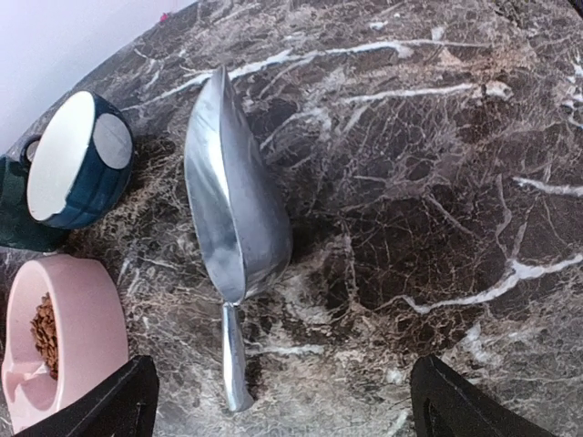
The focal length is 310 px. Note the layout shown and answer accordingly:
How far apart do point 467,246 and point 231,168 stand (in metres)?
0.116

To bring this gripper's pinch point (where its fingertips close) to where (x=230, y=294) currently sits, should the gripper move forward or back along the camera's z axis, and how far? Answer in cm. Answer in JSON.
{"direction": "forward", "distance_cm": 4.2}

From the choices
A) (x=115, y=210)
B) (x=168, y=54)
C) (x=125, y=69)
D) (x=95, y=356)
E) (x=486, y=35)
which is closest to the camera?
(x=486, y=35)

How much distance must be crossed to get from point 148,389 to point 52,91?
0.529 m

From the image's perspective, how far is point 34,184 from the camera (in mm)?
212

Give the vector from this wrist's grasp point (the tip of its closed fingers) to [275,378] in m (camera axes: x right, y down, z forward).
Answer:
(-0.004, 0.036, 0.063)

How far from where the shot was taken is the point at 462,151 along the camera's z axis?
144 millimetres

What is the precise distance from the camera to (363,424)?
13.2 centimetres

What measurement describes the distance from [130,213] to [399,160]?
0.661ft

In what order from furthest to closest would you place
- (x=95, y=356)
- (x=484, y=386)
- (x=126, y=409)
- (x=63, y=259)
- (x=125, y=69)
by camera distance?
(x=125, y=69), (x=63, y=259), (x=95, y=356), (x=484, y=386), (x=126, y=409)

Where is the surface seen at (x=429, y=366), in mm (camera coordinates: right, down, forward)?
(47, 47, 85)

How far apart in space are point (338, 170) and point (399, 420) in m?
0.137

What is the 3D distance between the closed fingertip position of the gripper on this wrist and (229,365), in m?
0.070

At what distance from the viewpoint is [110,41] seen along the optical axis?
337mm

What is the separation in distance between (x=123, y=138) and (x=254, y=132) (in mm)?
100

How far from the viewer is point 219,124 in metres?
0.120

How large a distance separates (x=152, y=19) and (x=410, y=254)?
0.398m

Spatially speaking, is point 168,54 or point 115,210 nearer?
point 115,210

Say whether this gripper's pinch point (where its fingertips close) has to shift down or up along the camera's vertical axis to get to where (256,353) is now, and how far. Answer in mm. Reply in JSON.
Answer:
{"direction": "down", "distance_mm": 24}

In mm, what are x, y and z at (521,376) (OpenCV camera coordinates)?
(115, 76, 107)

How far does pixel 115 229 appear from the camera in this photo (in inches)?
9.31

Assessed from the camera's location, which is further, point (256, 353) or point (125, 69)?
point (125, 69)

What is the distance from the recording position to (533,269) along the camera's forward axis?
0.117 metres

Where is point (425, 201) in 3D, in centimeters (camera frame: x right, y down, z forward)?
(7.2, -0.9, 14.7)

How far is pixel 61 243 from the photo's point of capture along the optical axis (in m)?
0.267

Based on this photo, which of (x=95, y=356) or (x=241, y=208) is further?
(x=95, y=356)

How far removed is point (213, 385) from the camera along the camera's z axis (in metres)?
0.170
